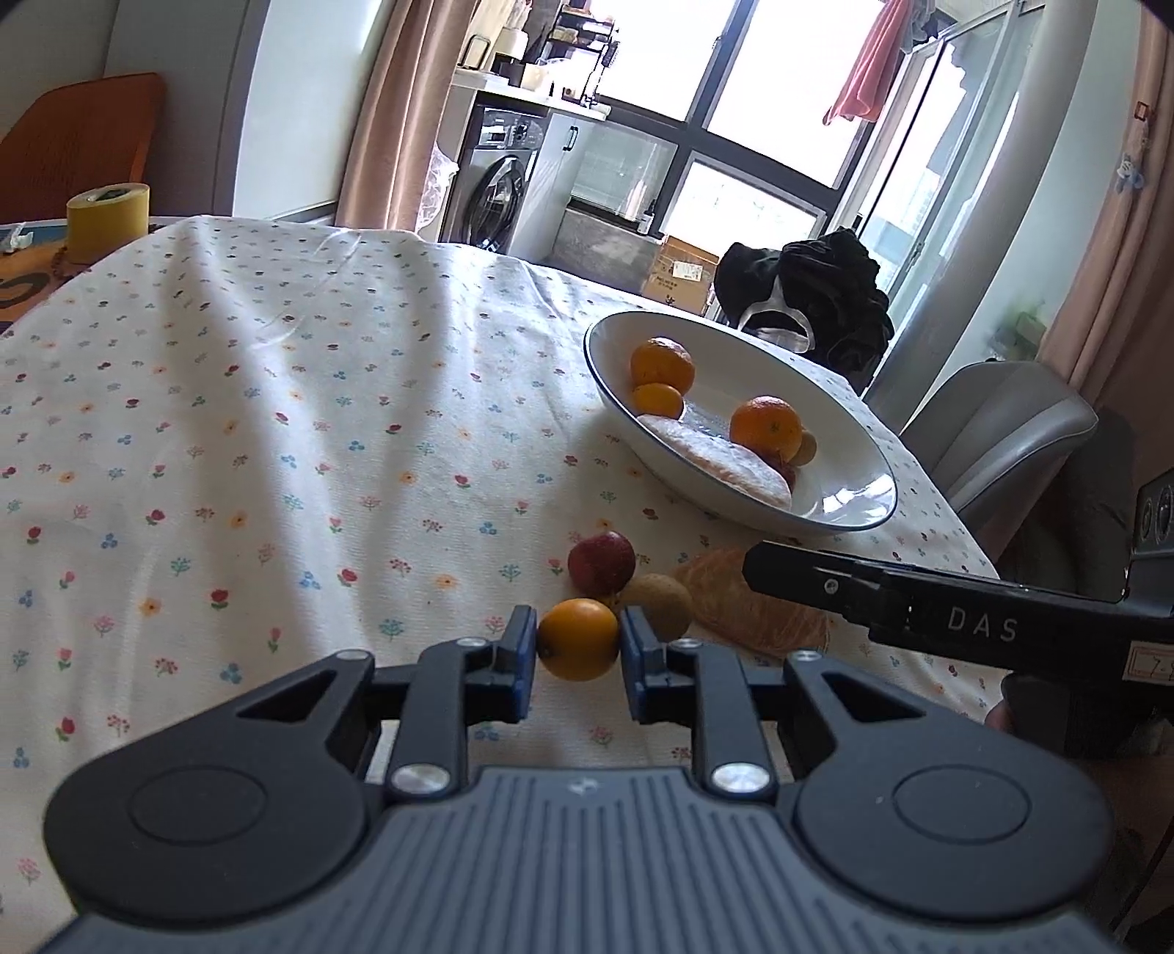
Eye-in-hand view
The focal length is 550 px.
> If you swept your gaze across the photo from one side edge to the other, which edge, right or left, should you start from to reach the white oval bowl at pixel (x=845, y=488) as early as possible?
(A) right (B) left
A
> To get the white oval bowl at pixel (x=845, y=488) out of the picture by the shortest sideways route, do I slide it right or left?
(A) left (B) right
B
